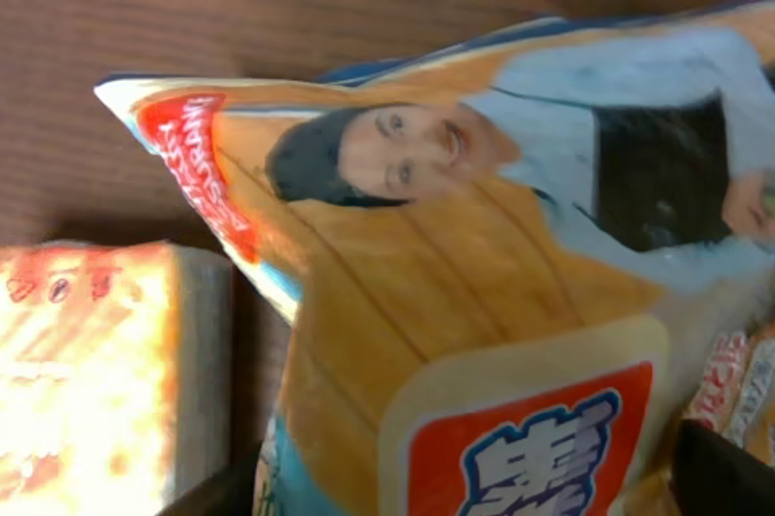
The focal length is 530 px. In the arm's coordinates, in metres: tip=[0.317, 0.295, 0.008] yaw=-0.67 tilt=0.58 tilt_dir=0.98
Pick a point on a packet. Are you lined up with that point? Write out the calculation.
Packet: pixel (552, 228)
Where the gripper would land: (465, 479)
Offset right in the picture ≈ 0.012 m
Offset up in the picture ≈ 0.038 m
Picture right, in the arm's axes = (cos(yaw), sin(yaw)) = (cos(-0.67), sin(-0.67)) = (0.784, -0.621)
Picture up, in the arm's axes = (-sin(yaw), cos(yaw)) = (0.621, 0.784)
Move = offset right * picture right + offset up * picture up = 0.012 * (0.784, -0.621) + 0.038 * (0.621, 0.784) = (0.033, 0.022) m
New position = tip + move = (0.317, 0.295) + (0.033, 0.022) = (0.350, 0.317) m
Distance to move = sqrt(0.033^2 + 0.022^2) = 0.040 m
Lined up (within 0.02 m)? 0.040 >= 0.02, so no
